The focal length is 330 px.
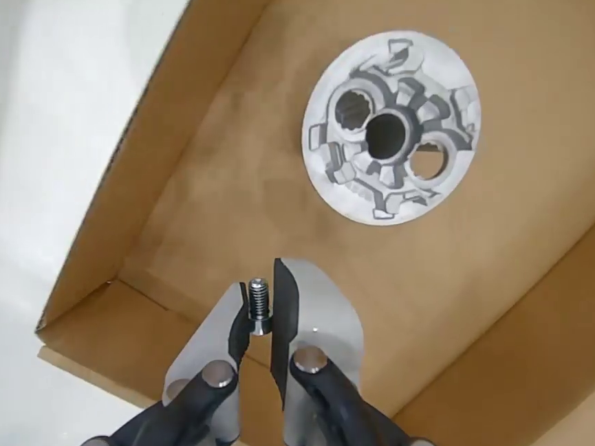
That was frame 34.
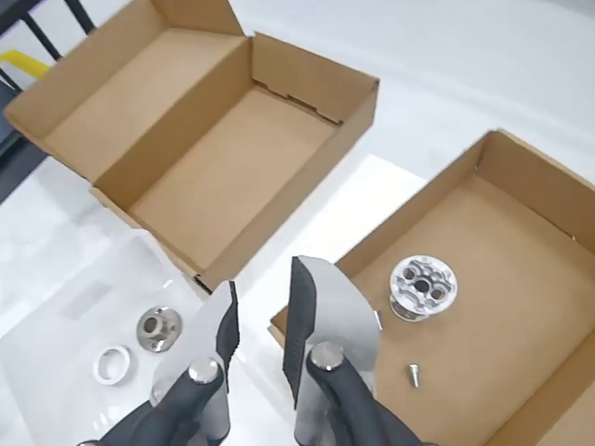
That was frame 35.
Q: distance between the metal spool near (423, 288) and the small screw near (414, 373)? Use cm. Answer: 8.4cm.
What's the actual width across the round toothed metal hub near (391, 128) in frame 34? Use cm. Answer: 5.8cm.
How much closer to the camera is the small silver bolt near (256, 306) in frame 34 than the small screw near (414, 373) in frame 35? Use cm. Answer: 20.2cm.
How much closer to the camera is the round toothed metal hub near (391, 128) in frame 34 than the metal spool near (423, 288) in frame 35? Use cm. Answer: 20.3cm.
